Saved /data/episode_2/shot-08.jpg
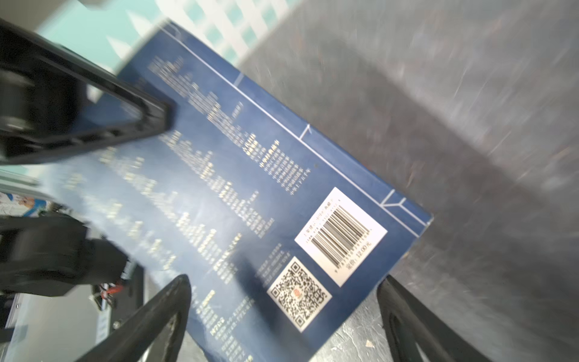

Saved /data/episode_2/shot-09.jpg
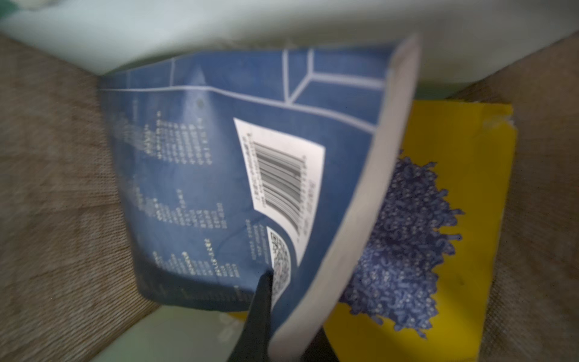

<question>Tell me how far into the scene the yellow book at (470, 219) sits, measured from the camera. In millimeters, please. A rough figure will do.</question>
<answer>I'd estimate 106 millimeters.</answer>
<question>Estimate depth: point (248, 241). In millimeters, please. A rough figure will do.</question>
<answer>It's 98 millimeters away.</answer>
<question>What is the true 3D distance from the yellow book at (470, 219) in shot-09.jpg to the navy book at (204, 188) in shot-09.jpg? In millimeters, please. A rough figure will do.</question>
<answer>Close to 135 millimeters.</answer>
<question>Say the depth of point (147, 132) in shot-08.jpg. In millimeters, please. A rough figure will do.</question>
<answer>128 millimeters from the camera.</answer>
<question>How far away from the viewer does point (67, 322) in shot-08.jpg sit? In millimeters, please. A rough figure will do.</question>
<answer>I'd say 390 millimeters.</answer>
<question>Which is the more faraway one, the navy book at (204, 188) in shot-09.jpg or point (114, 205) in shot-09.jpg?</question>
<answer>The farther one is point (114, 205) in shot-09.jpg.</answer>
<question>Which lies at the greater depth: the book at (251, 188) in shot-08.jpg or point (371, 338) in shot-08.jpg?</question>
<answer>I'd go with point (371, 338) in shot-08.jpg.</answer>
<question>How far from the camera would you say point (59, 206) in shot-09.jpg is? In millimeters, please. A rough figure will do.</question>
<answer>I'd estimate 95 millimeters.</answer>
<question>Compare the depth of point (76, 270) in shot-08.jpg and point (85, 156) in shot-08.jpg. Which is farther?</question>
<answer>Point (76, 270) in shot-08.jpg, I'd say.</answer>
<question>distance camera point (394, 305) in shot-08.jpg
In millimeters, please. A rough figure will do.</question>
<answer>Its depth is about 80 millimeters.</answer>
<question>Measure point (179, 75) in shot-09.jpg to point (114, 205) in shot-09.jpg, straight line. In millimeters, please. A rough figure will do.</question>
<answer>Estimated: 85 millimeters.</answer>
